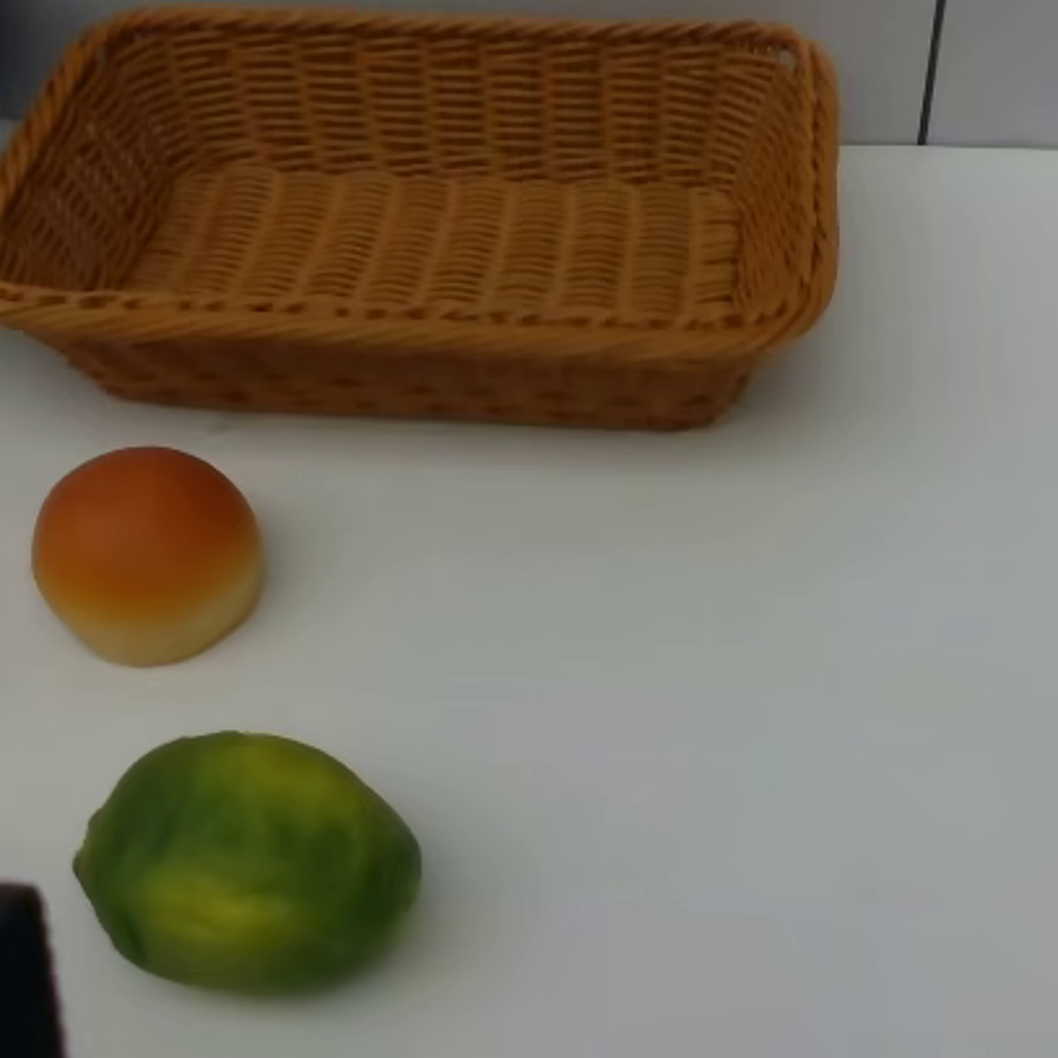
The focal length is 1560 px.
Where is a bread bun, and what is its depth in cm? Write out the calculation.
Position in the image: (146, 554)
Edge pixels: (67, 473), (227, 633)
Apparent span = √((227 - 67)² + (633 - 473)²) = 226 px
Physical span ≈ 6.8 cm
Depth = focal length · physical span / apparent span = 1560 · 6.8 / 226 = 46.9 cm
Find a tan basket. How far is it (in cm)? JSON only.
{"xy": [399, 370], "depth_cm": 52.4}
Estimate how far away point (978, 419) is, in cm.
55.7
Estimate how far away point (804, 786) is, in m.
0.448
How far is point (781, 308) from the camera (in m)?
0.492
